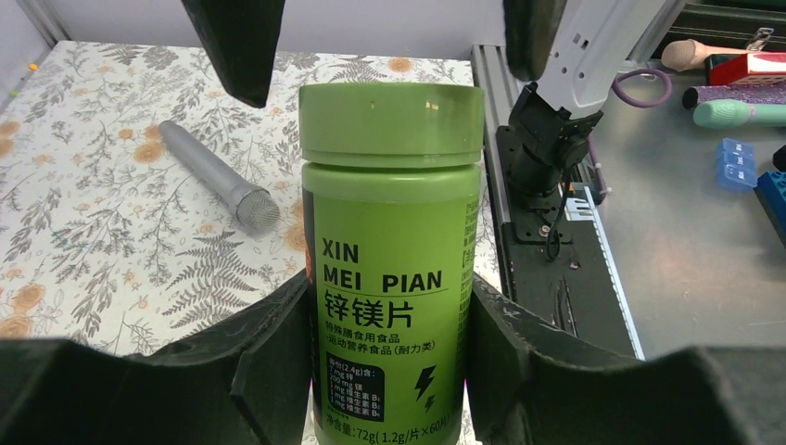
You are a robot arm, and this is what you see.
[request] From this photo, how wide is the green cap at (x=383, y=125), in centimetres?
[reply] Probably around 1.7 cm.
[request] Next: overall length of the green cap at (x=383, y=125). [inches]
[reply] Best guess, 1.7 in.
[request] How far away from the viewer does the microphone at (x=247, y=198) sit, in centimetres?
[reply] About 46.0 cm.
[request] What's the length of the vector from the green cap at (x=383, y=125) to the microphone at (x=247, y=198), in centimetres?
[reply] They're about 41.1 cm apart.
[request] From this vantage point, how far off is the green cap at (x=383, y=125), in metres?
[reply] I'd estimate 0.085 m.
